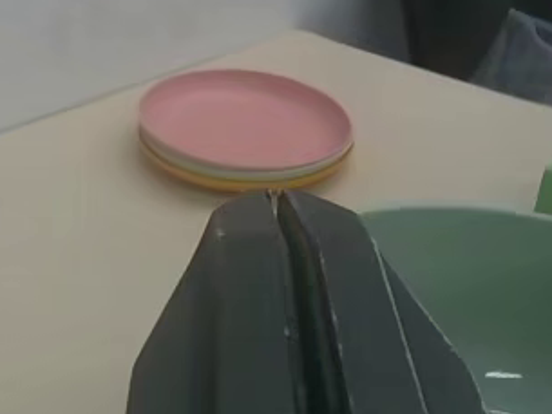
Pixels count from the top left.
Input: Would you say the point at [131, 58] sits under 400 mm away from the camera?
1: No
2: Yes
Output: 1
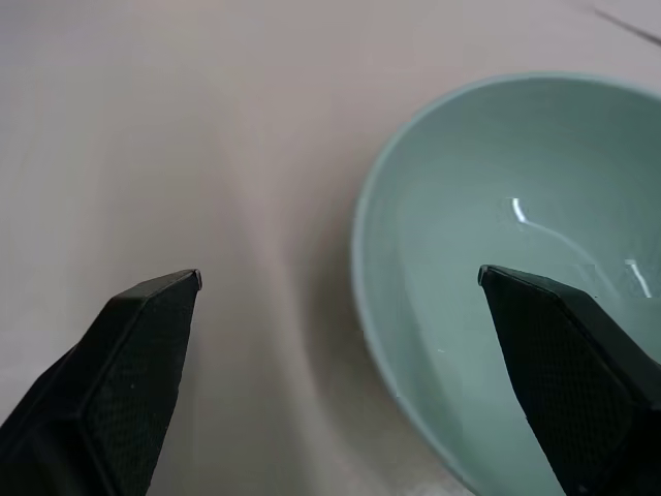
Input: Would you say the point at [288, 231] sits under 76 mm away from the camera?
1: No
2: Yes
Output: 1
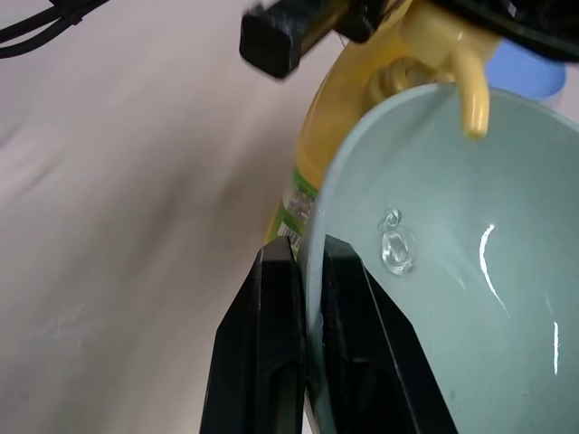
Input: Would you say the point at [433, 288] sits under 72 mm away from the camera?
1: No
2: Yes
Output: 1
